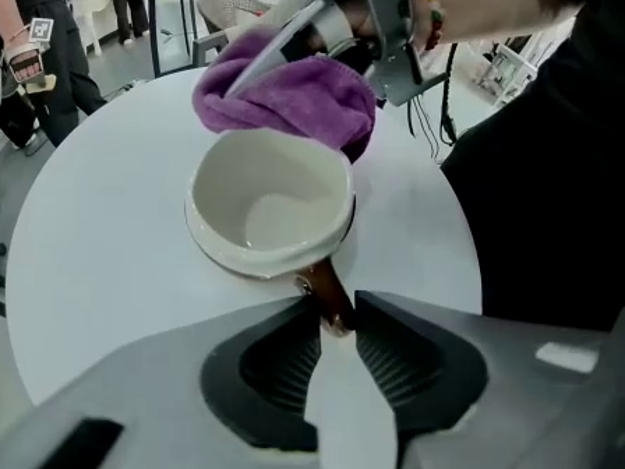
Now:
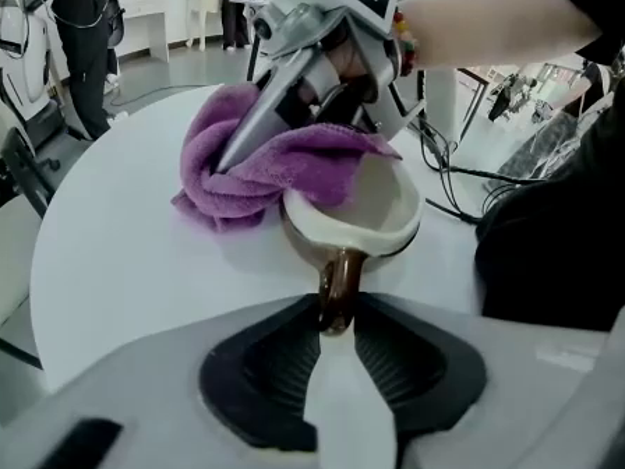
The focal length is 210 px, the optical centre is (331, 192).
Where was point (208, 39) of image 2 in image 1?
[102, 41]
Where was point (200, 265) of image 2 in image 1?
[155, 331]
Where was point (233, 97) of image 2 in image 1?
moved
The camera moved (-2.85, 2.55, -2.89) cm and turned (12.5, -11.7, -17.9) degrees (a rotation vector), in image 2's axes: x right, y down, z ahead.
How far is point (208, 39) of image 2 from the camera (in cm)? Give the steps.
Match in image 1: (102, 41)
Lens distortion: too large to triangulate
Depth ≈ 255.8 cm
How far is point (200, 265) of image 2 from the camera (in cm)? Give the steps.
Match in image 1: (155, 331)
Lens distortion: too large to triangulate
Depth ≈ 14.0 cm
